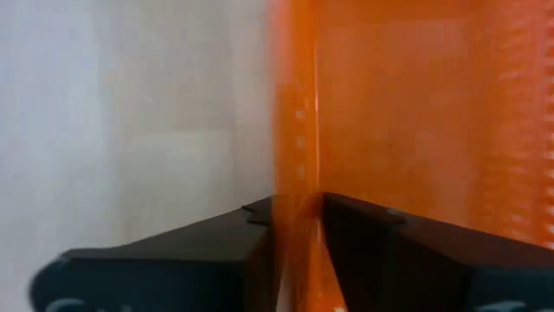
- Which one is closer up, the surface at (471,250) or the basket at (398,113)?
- The surface at (471,250)
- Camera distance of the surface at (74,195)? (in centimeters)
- Roughly 11.5 centimeters
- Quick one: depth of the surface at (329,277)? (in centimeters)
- Roughly 10.5 centimeters
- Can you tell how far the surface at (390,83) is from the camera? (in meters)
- Roughly 0.106 meters
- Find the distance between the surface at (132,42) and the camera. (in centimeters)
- Roughly 11.7 centimeters
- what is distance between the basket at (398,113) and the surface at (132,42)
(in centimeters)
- Roughly 11.2 centimeters
